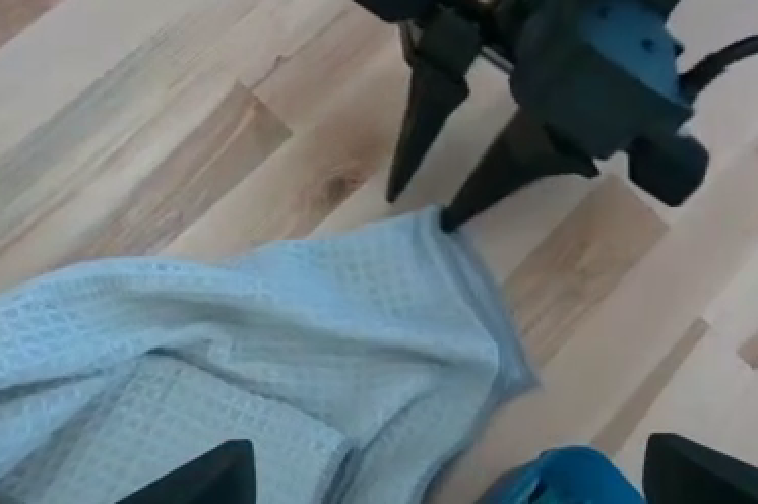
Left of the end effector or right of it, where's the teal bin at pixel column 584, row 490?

Right.

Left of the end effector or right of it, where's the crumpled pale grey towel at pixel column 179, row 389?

Left.

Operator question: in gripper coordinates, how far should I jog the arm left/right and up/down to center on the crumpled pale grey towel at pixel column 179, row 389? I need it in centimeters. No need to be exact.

10 cm to the left, 6 cm down.

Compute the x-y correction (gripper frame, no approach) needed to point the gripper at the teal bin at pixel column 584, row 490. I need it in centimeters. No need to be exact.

8 cm to the right, 10 cm down.

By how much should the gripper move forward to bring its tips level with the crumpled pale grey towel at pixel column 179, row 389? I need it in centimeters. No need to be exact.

18 cm.

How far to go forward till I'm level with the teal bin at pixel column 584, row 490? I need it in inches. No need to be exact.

6 in.

